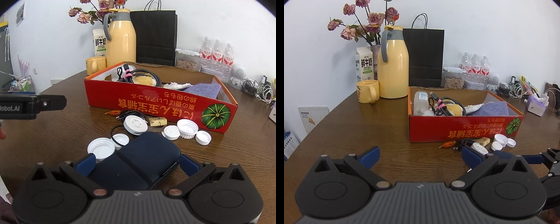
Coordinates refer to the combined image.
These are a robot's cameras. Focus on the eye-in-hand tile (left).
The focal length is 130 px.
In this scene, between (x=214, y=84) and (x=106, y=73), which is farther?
(x=106, y=73)

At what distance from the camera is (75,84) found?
0.450m

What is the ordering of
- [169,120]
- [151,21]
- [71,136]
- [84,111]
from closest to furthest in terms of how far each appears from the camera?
[71,136] < [169,120] < [84,111] < [151,21]

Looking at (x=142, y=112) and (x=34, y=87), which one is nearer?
(x=142, y=112)

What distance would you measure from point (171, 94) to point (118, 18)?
463 mm

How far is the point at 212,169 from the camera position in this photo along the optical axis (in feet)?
0.249

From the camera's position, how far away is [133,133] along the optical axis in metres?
0.203

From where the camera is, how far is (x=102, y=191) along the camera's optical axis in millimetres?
57

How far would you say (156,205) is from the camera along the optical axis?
0.047 m

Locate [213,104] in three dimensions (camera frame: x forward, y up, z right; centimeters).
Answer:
(20.3, 3.5, 13.6)

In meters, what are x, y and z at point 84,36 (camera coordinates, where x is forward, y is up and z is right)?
(0.724, 0.655, -0.398)

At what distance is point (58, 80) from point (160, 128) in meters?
1.264

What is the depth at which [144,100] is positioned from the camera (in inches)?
9.64

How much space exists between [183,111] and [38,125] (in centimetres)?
32.8

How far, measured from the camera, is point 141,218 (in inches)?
1.56

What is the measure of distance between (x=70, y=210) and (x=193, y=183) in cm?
6.4

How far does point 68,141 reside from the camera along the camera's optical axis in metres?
0.209

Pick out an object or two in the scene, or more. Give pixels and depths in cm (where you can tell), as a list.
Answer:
- black cord [124,115]
- small yellowish block [158,121]: 23.3 cm
- purple cloth [203,90]: 26.1 cm
- red cardboard box [155,101]: 23.9 cm
- navy zip case [138,158]: 15.0 cm
- pink tie [128,75]
